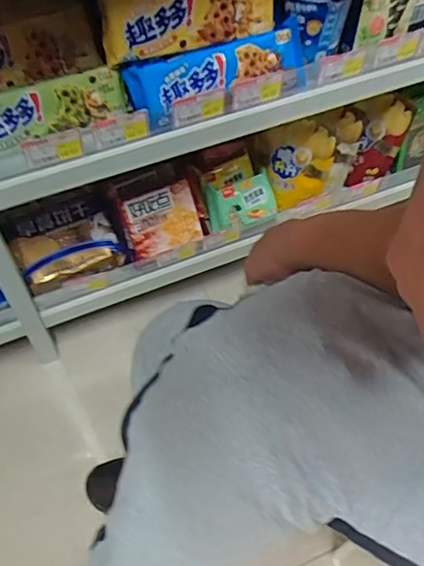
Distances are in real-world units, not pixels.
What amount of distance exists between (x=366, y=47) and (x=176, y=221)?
1.210 feet

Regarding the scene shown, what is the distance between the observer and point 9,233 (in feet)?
2.73

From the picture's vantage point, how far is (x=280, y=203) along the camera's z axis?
91.5 cm

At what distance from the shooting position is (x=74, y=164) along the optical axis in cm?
62.4

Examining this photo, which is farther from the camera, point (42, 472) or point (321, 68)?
point (42, 472)

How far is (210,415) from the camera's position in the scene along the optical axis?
254 mm

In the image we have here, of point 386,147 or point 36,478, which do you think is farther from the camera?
point 386,147

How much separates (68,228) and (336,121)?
1.554 ft

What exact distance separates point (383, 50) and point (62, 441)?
0.77 m

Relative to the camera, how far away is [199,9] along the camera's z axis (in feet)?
1.99

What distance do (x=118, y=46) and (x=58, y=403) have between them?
0.58 m

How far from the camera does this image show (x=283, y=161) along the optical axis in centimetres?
87.8

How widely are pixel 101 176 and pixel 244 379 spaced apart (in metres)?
0.47

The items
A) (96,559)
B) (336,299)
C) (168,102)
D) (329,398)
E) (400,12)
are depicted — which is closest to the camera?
(329,398)

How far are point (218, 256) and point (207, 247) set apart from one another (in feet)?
0.09

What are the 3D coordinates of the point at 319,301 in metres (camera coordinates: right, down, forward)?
(0.058, 0.011, 0.274)

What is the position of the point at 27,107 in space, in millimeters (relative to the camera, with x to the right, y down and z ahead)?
(-226, -214, 612)

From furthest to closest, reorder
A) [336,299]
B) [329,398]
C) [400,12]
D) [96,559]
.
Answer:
[400,12]
[96,559]
[336,299]
[329,398]

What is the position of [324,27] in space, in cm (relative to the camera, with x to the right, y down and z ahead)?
(13.9, -31.7, 65.7)

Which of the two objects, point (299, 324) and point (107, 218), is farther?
point (107, 218)

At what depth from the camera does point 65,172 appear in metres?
0.62

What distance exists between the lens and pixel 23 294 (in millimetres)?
762

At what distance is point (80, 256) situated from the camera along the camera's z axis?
31.73 inches
